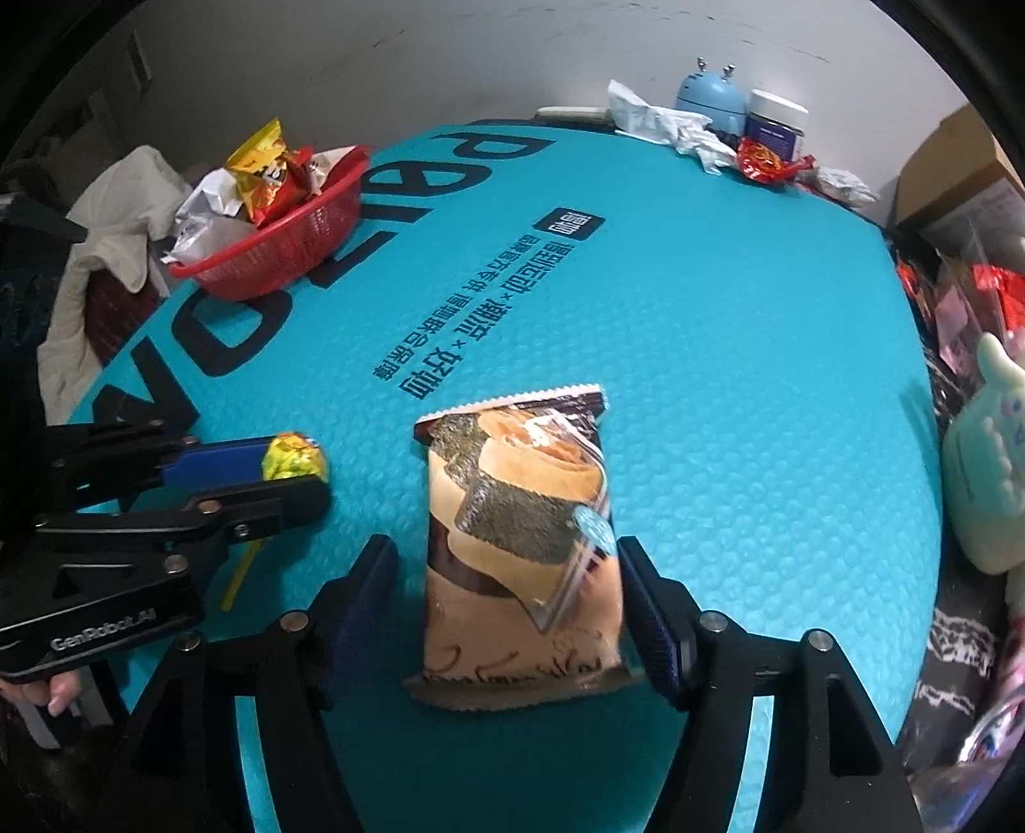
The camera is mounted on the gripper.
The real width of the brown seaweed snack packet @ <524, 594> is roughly 5.2 cm.
